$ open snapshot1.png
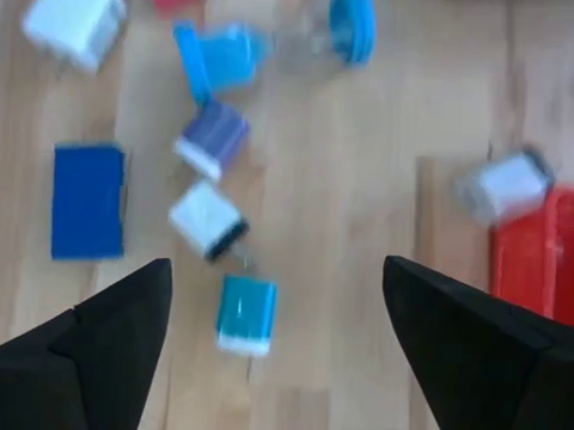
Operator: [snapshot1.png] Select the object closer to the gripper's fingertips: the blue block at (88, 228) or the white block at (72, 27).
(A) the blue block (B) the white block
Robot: (A)
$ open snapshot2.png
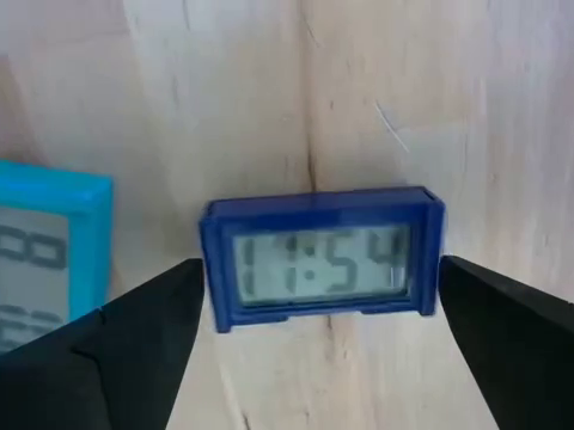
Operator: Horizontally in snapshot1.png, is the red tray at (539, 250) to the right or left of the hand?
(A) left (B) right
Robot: (B)
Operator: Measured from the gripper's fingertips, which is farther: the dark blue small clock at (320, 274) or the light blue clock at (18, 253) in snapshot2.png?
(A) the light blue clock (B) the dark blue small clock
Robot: (A)
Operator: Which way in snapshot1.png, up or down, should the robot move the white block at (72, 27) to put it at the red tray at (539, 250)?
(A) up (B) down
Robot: (B)
